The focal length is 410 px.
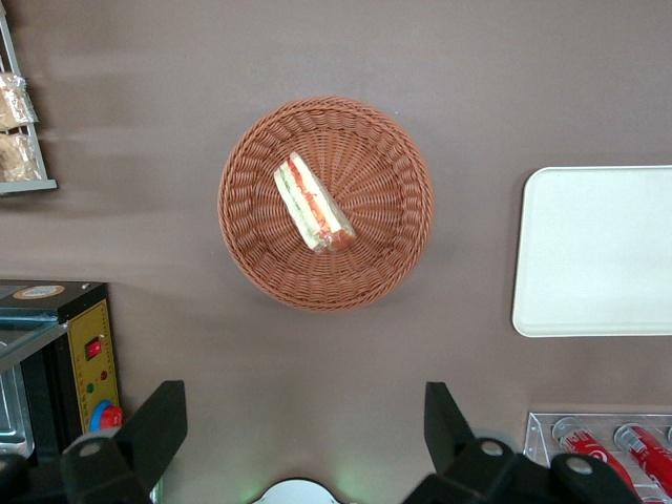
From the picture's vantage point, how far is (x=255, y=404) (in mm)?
691

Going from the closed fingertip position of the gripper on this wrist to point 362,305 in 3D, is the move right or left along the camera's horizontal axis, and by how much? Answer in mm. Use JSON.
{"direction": "right", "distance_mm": 47}

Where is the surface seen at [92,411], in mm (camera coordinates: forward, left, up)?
(600, 365, -228)

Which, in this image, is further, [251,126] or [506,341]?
[506,341]

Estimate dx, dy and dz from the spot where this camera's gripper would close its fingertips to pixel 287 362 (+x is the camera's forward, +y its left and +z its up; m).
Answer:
(0.508, 0.073, -0.121)

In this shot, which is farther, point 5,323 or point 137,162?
point 137,162

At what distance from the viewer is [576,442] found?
25.53 inches

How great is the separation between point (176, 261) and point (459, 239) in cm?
43.6

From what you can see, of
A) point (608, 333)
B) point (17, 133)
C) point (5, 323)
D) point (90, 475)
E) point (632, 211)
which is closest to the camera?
point (90, 475)

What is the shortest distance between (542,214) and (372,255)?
0.857ft

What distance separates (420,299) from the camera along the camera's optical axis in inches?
25.27

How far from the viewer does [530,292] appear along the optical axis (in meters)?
0.64

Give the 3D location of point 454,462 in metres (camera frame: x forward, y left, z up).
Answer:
(0.100, -0.028, -0.051)

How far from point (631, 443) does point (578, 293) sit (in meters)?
0.27

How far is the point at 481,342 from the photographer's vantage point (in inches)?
25.95

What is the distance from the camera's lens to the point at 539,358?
2.181ft

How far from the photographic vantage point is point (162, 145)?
0.59 m

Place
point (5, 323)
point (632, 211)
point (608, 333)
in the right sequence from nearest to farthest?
point (5, 323)
point (632, 211)
point (608, 333)

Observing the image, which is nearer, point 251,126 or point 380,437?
point 251,126

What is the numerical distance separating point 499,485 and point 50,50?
2.368ft

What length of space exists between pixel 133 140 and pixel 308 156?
0.838ft

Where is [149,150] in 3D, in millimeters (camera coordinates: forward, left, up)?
(591, 276, 156)

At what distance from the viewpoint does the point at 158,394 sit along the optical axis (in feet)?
0.44

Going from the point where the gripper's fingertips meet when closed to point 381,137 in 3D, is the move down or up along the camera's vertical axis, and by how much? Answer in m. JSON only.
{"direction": "up", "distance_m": 0.215}

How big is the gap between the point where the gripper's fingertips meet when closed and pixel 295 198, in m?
0.38

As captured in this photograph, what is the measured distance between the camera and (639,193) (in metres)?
0.60

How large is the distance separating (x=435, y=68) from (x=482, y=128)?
107 millimetres
